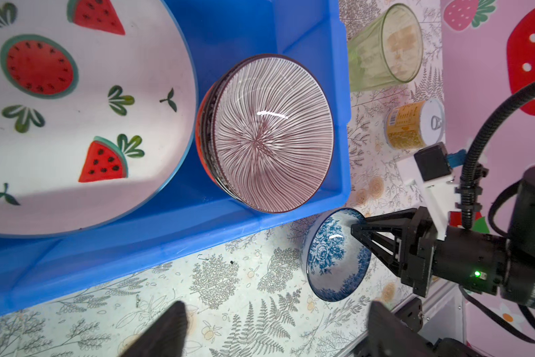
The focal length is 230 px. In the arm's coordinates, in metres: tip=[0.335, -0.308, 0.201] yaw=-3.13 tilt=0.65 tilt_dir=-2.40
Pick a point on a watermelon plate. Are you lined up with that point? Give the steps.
Watermelon plate: pixel (70, 95)
Going straight down, the gripper lands at: (193, 224)
Error right in the picture ≈ -0.094 m
Error up in the picture ≈ 0.111 m
Picture right, in the arm's axes = (cos(yaw), sin(yaw)) = (cos(-3.13), sin(-3.13)) = (-1.000, -0.012)
Picture up, in the arm's axes = (-sin(yaw), cos(yaw)) = (0.012, -1.000)
Move = error right × picture right + error up × picture up = -0.094 × (-1.000, -0.012) + 0.111 × (0.012, -1.000) = (0.095, -0.110) m
New position = tip + move = (0.335, -0.308) + (0.095, -0.110) = (0.430, -0.418) m
Length of the move = √(0.095² + (-0.110)²) = 0.145 m
Lined up (within 0.02 m)? 0.145 ≥ 0.02, so no
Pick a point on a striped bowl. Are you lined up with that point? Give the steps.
Striped bowl: pixel (268, 137)
Going straight down, the gripper lands at: (193, 224)
Error right in the picture ≈ 0.054 m
Error up in the picture ≈ 0.085 m
Picture right, in the arm's axes = (cos(yaw), sin(yaw)) = (cos(-3.13), sin(-3.13)) = (-1.000, -0.012)
Picture up, in the arm's axes = (-sin(yaw), cos(yaw)) = (0.012, -1.000)
Move = error right × picture right + error up × picture up = 0.054 × (-1.000, -0.012) + 0.085 × (0.012, -1.000) = (-0.053, -0.086) m
New position = tip + move = (0.335, -0.308) + (-0.053, -0.086) = (0.282, -0.394) m
Length of the move = √((-0.053)² + (-0.086)²) = 0.101 m
Lined up (within 0.02 m)? 0.101 ≥ 0.02, so no
